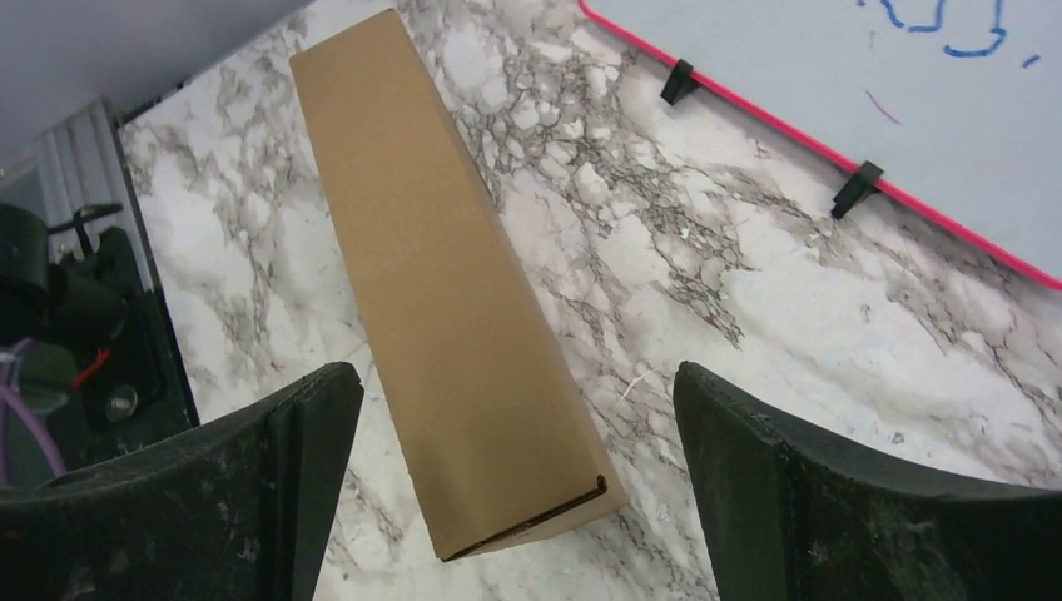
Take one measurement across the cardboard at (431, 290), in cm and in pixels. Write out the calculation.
True size: about 6.4 cm
Edges: (363, 321), (513, 255)
Size in the image = sqrt((513 - 363)^2 + (321 - 255)^2) = 164 px
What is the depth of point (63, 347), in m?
0.456
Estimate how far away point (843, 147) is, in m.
0.354
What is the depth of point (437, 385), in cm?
19.8
